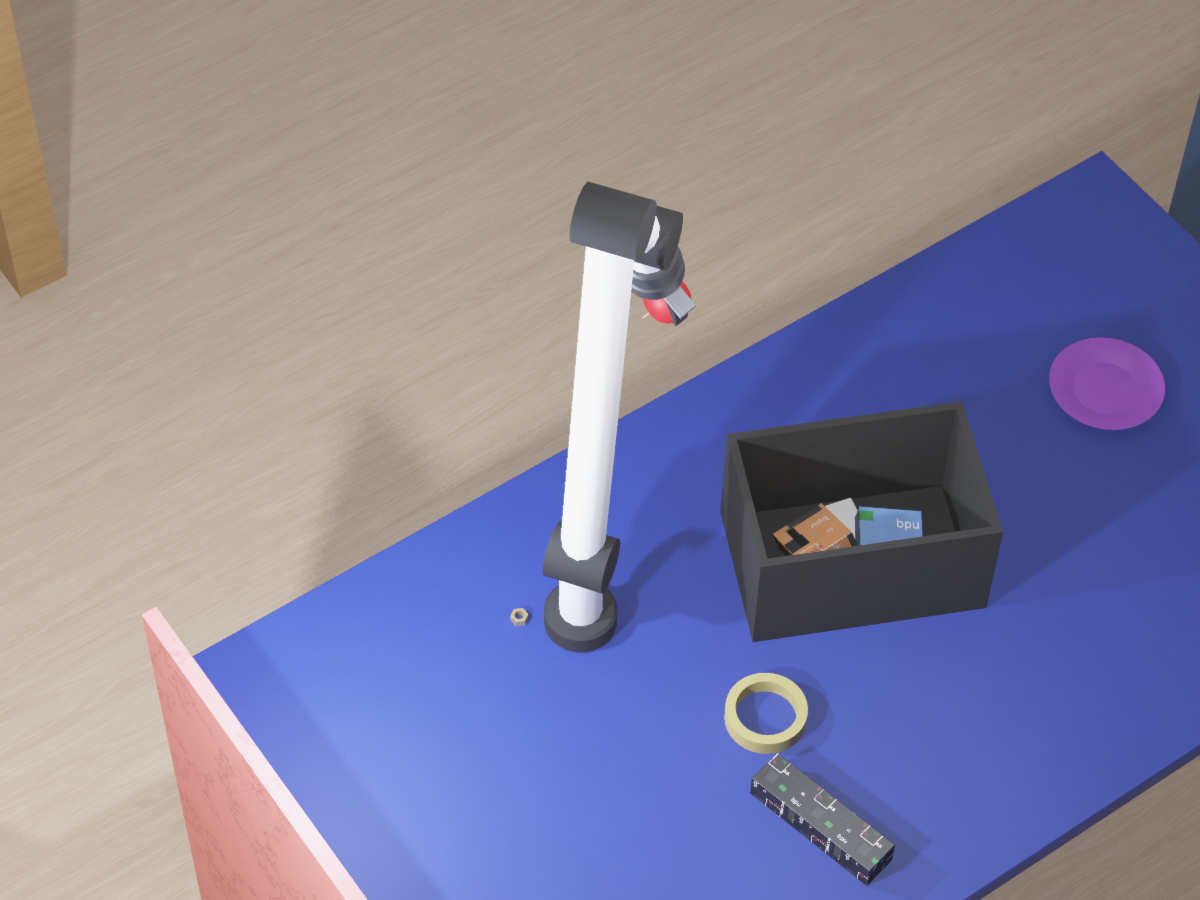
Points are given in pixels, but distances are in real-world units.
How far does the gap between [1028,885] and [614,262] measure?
4.800 feet

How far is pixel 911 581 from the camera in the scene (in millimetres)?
3617

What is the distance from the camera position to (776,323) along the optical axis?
482.2cm

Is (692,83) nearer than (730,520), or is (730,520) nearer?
(730,520)

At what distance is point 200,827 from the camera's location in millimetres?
3871

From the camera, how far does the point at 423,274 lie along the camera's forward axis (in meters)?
4.87

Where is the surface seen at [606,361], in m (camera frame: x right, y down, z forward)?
(0.007, -0.099, 3.289)

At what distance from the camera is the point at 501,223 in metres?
4.94

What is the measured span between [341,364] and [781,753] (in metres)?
1.44

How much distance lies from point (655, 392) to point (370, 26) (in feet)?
3.09

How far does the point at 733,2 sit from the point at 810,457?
1743mm

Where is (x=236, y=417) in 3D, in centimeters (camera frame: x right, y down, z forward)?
(-57.9, -5.2, 469.6)

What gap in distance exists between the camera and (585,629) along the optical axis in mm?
3633

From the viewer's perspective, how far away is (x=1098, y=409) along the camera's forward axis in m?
3.88

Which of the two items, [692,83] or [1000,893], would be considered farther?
[692,83]

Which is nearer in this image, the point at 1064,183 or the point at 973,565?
the point at 973,565

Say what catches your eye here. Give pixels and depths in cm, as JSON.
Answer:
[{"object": "plate", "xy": [1107, 383], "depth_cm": 390.5}]

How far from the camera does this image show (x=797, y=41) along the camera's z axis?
5191 millimetres
